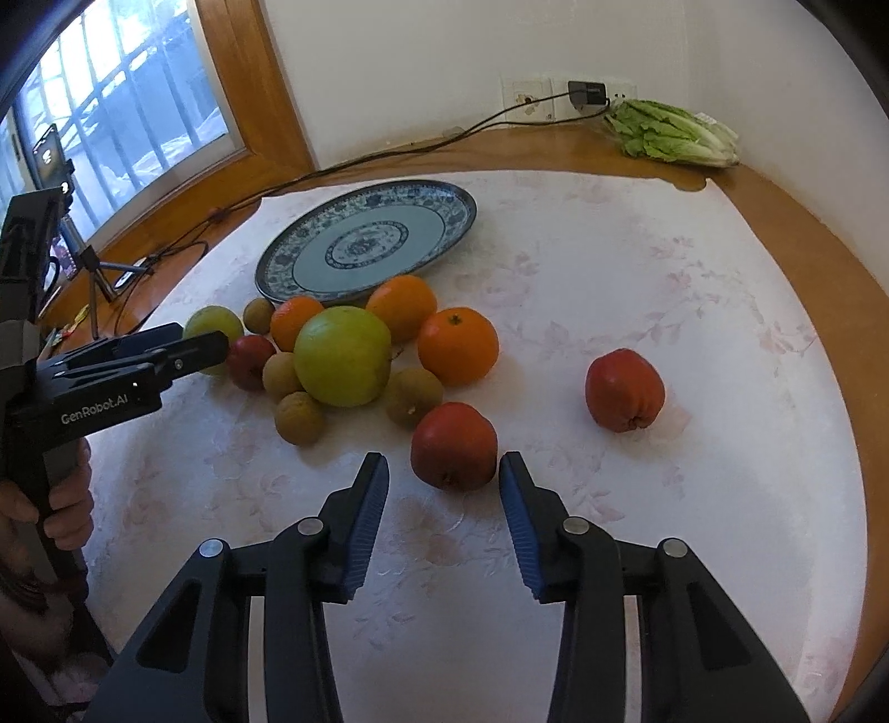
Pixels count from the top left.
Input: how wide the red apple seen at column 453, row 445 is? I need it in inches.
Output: 1.2 in
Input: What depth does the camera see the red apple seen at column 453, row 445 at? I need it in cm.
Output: 11.2 cm
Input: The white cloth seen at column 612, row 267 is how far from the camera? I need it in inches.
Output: 7.5 in
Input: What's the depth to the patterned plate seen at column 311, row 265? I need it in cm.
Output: 24.3 cm
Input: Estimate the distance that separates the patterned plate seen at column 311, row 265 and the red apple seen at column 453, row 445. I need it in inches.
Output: 7.9 in
